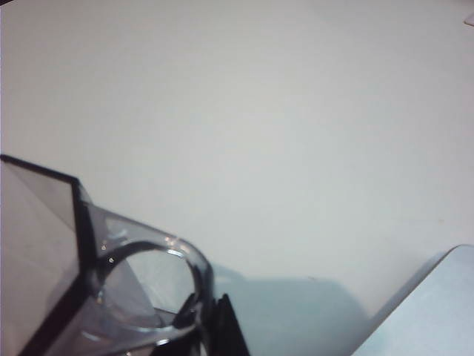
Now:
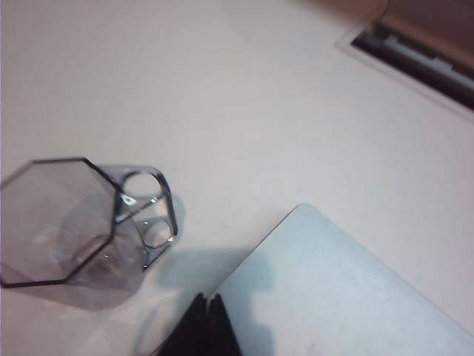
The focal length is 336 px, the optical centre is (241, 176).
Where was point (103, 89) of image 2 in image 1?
[146, 88]
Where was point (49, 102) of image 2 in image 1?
[82, 106]
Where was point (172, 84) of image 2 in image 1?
[231, 78]
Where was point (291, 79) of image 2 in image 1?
[401, 62]
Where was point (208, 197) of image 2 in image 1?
[277, 229]
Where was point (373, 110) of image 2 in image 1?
out of view
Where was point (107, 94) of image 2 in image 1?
[150, 94]
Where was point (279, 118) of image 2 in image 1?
[388, 112]
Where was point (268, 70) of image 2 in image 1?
[365, 52]
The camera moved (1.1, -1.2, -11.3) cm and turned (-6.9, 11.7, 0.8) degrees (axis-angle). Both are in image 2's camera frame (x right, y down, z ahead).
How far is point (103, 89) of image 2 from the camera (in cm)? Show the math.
In image 1: (146, 88)
Lens distortion: small
With the camera's turn undone = (146, 88) rotated by (6.9, -11.7, -0.8) degrees = (58, 35)
Shift in y = 35 - 89 = -54 px
Pixels from centre = 35 - 176 = -141 px
Depth = (focal length · move down - pixels from centre · move ahead) / shift = (336 · (-1.2) - (-141) · (-11.3)) / (-54) = (-403.2 - 1593.3) / (-54) = -1996.5 / (-54) = 37.0 cm
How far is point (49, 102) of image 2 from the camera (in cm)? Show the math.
In image 1: (82, 106)
Lens distortion: small
With the camera's turn undone = (82, 106) rotated by (6.9, -11.7, -0.8) degrees = (-22, 53)
Shift in x = -22 - 49 = -71 px
Pixels from centre = -22 - 241 = -263 px
Depth = (focal length · move right - pixels from centre · move ahead) / shift = (336 · 1.1 - (-263) · (-11.3)) / (-71) = (369.6 - 2971.9) / (-71) = -2602.3 / (-71) = 36.7 cm
